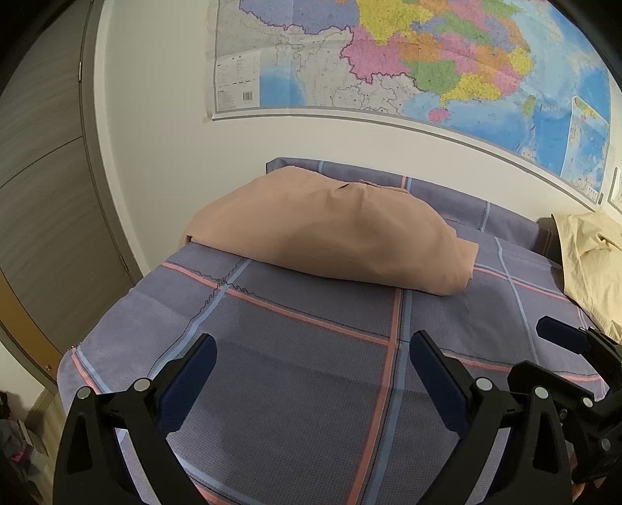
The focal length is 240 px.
Estimate the camera's range to point [256, 114]. (in m) Digits only. -> 0.438
Give me the depth of the folded peach-coloured garment at [331, 229]. (in m) Digits only. -> 0.252
In the actual world, the purple checked sheet at [311, 369] is how far from point [311, 159]? (in m) Digits only. -> 0.415
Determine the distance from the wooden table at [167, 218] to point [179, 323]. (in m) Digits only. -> not visible
